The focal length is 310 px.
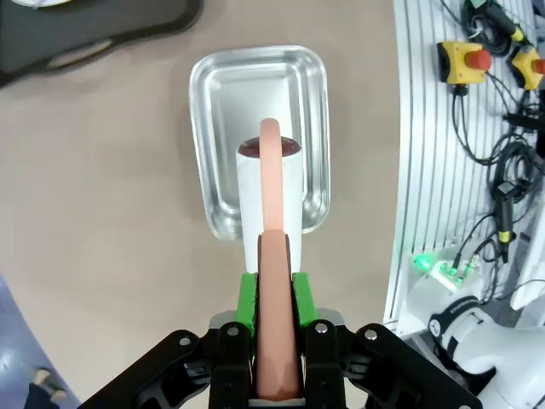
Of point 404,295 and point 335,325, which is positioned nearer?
point 335,325

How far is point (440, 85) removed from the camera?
0.492 metres

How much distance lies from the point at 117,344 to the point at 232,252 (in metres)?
0.250

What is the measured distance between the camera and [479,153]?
1.827 ft

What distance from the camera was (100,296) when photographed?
0.376 meters

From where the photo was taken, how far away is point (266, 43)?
30.1 cm

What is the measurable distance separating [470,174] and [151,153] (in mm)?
617

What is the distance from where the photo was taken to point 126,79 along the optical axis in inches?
11.41

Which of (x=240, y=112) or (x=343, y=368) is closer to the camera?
(x=343, y=368)

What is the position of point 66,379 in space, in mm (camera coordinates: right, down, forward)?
(-384, 319, 426)

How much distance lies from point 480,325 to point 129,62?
27.15 inches

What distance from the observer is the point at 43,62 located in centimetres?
25.4

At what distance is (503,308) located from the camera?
77.6 cm

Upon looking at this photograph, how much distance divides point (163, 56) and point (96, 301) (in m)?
0.334

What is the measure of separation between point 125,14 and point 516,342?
2.393 feet

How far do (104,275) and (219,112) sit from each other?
10.19 inches

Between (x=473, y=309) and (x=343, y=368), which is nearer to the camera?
(x=343, y=368)

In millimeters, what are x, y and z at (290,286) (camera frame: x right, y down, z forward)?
(9, 34, 134)

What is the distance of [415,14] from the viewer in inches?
17.17

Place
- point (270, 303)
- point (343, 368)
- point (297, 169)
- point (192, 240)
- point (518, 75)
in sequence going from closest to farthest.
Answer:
point (343, 368)
point (270, 303)
point (297, 169)
point (192, 240)
point (518, 75)

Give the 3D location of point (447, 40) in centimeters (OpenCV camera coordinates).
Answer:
(33.6, -32.2, 46.0)

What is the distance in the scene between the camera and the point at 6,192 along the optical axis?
0.984ft

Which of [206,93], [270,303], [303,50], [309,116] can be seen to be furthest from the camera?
[309,116]
